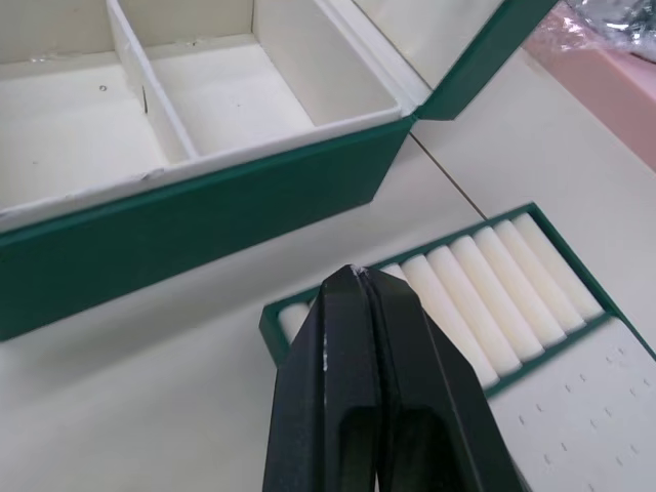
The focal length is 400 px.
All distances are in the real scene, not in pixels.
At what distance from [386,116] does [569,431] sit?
14.3 cm

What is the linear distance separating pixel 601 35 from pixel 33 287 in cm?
39.4

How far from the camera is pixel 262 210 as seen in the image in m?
0.16

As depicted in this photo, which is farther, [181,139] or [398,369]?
[181,139]

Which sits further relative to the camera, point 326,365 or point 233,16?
point 233,16

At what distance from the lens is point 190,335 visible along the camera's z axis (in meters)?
0.16

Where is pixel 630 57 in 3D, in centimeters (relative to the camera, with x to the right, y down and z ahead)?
(23.1, -14.2, 29.9)

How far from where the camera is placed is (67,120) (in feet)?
0.61

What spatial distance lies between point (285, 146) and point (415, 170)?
0.12 meters

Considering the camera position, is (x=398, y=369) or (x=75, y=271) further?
(x=75, y=271)

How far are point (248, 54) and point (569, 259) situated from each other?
0.675ft

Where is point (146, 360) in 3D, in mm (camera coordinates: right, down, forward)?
(-68, 43, 150)

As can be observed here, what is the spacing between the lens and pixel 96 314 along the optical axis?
154mm

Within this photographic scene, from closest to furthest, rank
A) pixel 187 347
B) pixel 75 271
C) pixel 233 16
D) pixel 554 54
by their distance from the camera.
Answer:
pixel 75 271 < pixel 187 347 < pixel 233 16 < pixel 554 54

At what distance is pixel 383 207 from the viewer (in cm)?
21.5

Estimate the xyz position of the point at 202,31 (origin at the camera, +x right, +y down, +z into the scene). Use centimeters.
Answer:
(-7.1, -12.1, 22.5)

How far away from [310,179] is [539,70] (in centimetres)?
27.4

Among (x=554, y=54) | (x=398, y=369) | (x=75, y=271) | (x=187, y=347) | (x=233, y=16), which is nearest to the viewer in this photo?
(x=398, y=369)

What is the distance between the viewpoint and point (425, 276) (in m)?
0.17

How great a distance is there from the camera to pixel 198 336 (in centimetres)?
15.9

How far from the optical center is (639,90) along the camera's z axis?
0.933 ft

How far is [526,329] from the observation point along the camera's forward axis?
0.577ft

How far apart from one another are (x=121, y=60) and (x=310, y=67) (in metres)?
0.10
